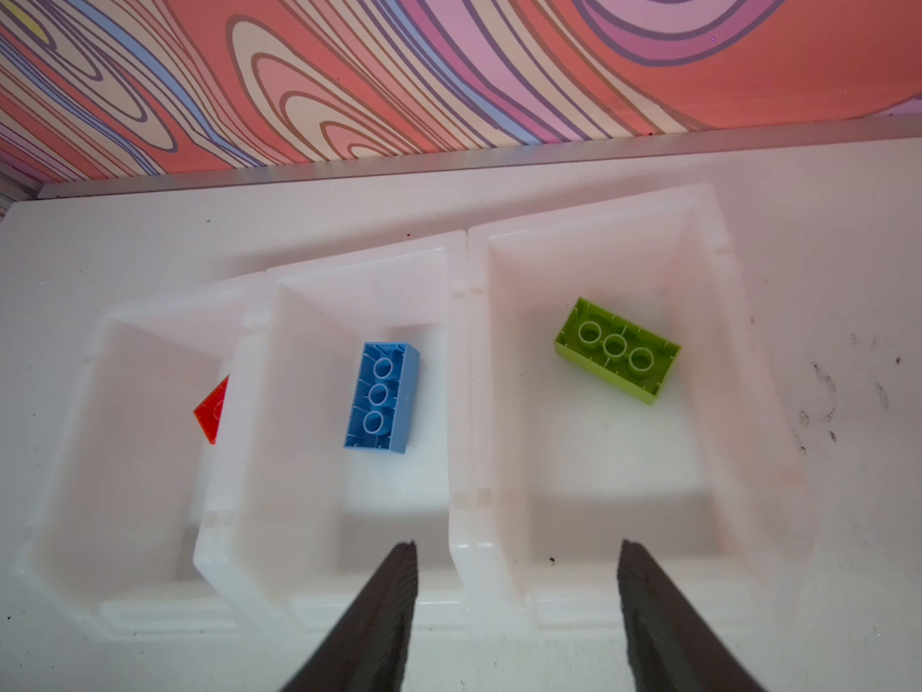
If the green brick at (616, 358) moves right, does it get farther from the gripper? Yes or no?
Yes

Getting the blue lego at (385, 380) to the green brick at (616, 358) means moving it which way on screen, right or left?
right

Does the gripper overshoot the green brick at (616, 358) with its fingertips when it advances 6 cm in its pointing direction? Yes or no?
No

